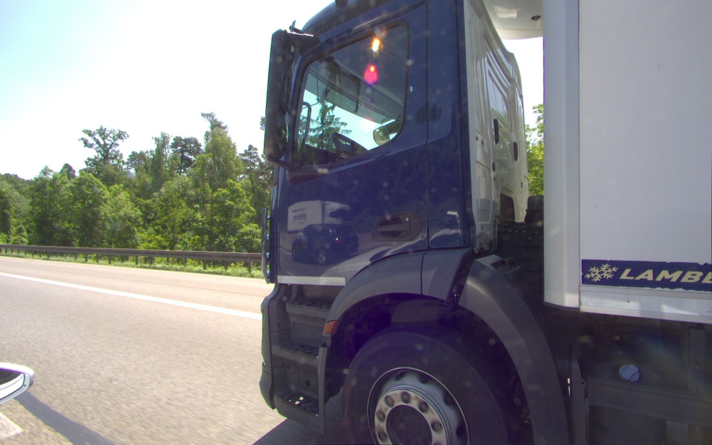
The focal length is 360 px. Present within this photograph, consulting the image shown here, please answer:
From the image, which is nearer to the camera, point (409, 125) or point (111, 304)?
point (409, 125)

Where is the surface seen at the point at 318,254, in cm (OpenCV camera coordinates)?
(-24, 15, 230)

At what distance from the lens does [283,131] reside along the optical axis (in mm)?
2142

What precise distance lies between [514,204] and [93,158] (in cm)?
7391

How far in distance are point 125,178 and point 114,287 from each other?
52121 millimetres

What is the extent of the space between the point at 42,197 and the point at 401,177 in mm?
63655

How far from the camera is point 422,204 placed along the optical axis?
1.91m

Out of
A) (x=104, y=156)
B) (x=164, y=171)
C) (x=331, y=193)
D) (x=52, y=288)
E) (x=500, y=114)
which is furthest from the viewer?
(x=104, y=156)

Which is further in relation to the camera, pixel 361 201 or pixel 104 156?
pixel 104 156

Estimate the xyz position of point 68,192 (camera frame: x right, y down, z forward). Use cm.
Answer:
(-3567, -443, 4514)

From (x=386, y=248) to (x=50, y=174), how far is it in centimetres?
6370

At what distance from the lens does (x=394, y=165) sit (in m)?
2.00

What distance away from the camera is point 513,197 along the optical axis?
2111 mm

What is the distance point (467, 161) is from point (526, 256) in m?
0.92

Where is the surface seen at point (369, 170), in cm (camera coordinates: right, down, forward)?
(7, -32, 209)

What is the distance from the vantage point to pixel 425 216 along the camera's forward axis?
1.89 metres

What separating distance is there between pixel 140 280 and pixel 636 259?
13068 millimetres

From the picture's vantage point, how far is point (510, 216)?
6.84 ft

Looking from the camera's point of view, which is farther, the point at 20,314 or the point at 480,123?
the point at 20,314

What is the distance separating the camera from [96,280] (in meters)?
11.5

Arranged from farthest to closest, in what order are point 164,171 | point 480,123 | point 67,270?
1. point 164,171
2. point 67,270
3. point 480,123

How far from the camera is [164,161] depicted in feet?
166

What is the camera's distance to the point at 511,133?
215cm
